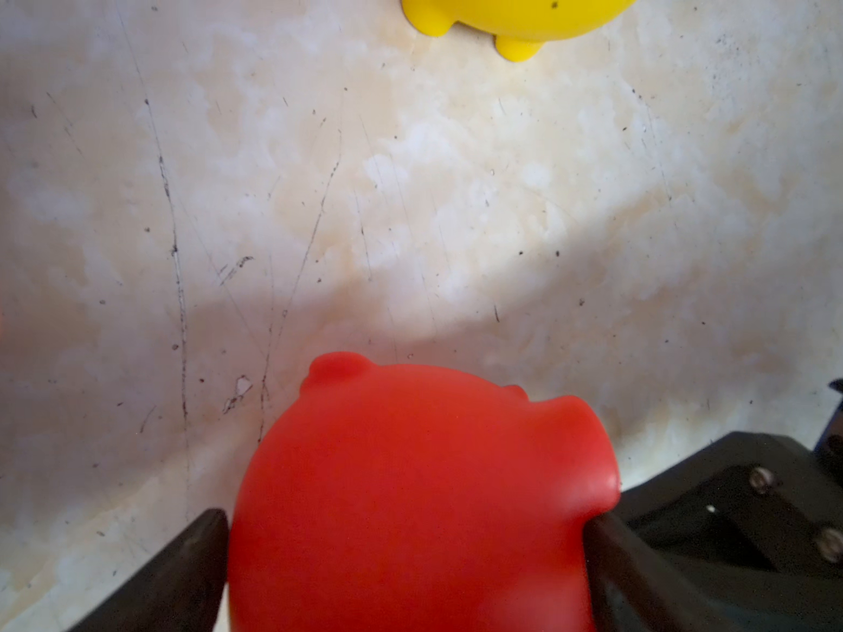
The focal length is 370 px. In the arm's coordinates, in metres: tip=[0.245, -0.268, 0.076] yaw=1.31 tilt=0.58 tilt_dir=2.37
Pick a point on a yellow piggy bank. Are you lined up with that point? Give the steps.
Yellow piggy bank: at (525, 23)
Where the gripper would land: (402, 528)
Error right in the image ≈ 0.064 m
Error up in the image ≈ 0.166 m
Image right, in the arm's axes = (cos(yaw), sin(yaw)) = (cos(1.31), sin(1.31)) = (0.258, 0.966)
Image up, in the arm's axes = (-sin(yaw), cos(yaw)) = (-0.966, 0.258)
Move = error right × image right + error up × image up = 0.064 × (0.258, 0.966) + 0.166 × (-0.966, 0.258) = (-0.144, 0.105) m
New position = tip + move = (0.245, -0.268) + (-0.144, 0.105) = (0.101, -0.163) m
Length of the move = √((-0.144)² + 0.105²) = 0.178 m
Lined up (within 0.02 m)? 0.178 ≥ 0.02, so no
